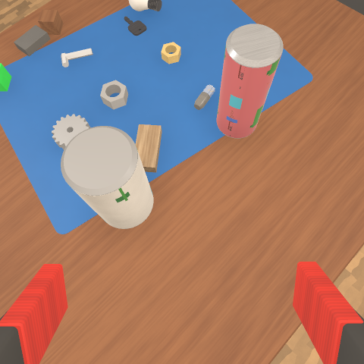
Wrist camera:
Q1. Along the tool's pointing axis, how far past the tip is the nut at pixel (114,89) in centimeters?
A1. 35 centimeters.

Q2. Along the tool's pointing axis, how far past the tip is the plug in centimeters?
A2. 33 centimeters.

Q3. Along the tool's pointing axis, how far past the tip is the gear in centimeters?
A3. 31 centimeters.

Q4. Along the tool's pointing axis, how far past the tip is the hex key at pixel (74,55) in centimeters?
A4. 39 centimeters.

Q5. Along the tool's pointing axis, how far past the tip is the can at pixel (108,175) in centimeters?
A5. 14 centimeters.

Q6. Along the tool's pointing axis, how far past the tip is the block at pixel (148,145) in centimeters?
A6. 28 centimeters.

